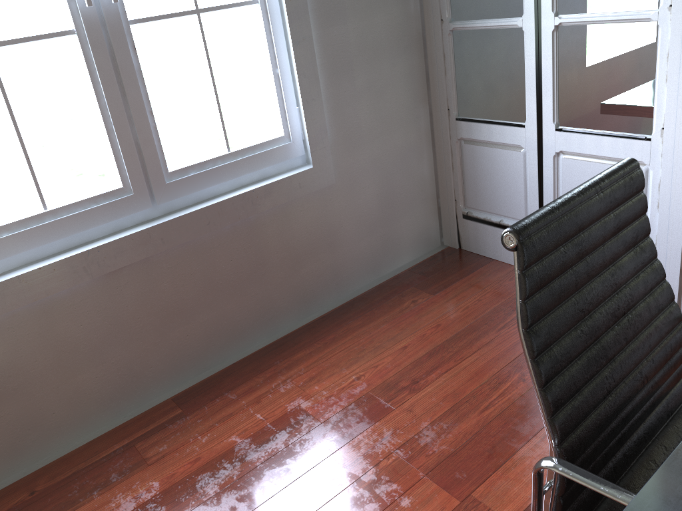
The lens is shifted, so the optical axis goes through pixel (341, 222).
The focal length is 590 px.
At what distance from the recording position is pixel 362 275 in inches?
117

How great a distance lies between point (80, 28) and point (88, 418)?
4.68 ft

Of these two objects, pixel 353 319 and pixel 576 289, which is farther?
pixel 353 319

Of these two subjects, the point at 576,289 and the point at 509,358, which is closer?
the point at 576,289

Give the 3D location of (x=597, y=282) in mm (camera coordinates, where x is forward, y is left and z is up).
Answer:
(1108, -481, -113)

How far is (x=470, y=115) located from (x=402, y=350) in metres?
1.19

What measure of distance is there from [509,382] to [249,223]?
1.21 metres

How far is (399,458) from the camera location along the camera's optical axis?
1.90 meters

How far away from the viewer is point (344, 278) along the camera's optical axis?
2909mm

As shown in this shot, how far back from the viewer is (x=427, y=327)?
2.56m

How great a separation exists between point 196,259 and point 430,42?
4.99 ft

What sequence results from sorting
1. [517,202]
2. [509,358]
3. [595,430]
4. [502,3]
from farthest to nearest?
1. [517,202]
2. [502,3]
3. [509,358]
4. [595,430]

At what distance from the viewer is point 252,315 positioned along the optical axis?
2.61 m

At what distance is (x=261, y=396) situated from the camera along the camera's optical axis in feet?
7.50

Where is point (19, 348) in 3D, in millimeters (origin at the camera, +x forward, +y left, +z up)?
(2026, 1104, -435)

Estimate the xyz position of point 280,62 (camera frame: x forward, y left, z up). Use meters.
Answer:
(2.50, 0.26, 0.68)

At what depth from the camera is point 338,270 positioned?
287cm

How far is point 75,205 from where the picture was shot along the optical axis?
211 centimetres

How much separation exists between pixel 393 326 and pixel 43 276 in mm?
1407

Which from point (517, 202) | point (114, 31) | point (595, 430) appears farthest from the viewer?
point (517, 202)

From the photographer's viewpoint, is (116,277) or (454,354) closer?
(116,277)

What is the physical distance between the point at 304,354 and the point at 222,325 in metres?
0.38

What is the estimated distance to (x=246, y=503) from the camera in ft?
5.96
